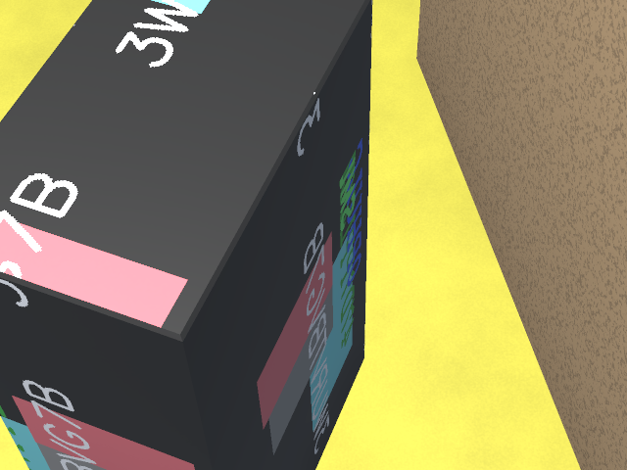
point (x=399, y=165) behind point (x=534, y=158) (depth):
90 millimeters.
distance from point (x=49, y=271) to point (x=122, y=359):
22 millimeters.
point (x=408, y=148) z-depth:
433 millimeters.
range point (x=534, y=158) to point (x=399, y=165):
96 millimeters.
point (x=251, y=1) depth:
248 millimeters.
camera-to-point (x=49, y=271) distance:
206 millimeters.
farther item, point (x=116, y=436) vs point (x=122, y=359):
Point (x=116, y=436).
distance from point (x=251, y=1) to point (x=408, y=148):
193 millimeters.
